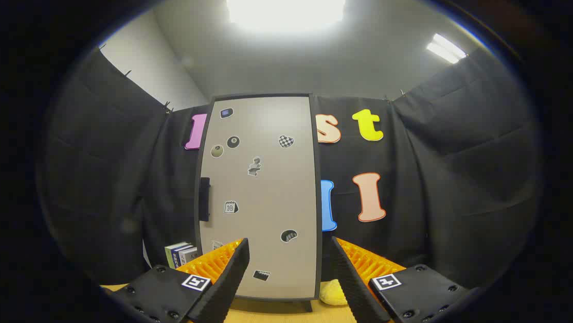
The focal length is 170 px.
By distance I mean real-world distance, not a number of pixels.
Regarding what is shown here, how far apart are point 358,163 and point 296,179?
619 mm

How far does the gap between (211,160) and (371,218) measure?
2.822ft

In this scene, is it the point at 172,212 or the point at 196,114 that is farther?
the point at 196,114

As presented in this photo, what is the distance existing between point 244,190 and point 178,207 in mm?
714

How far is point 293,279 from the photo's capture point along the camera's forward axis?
388 mm

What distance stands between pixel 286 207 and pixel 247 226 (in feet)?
0.42

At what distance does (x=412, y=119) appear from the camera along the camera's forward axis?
78.8 cm

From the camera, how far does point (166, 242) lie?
0.75 m

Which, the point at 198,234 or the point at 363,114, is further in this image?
the point at 363,114

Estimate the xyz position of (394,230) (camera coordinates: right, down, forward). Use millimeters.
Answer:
(606, 428, 727)

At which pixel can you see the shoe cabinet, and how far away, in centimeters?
(263, 198), 46.2 centimeters

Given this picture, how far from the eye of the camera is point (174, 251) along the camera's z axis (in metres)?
0.46

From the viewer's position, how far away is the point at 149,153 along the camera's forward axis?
0.97 metres

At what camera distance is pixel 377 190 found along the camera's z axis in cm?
85.9

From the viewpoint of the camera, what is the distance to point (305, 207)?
451mm

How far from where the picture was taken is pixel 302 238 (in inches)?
16.76

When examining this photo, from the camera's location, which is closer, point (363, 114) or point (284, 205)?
point (284, 205)

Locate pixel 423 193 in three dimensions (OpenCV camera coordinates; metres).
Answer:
(0.732, 0.181, 0.666)
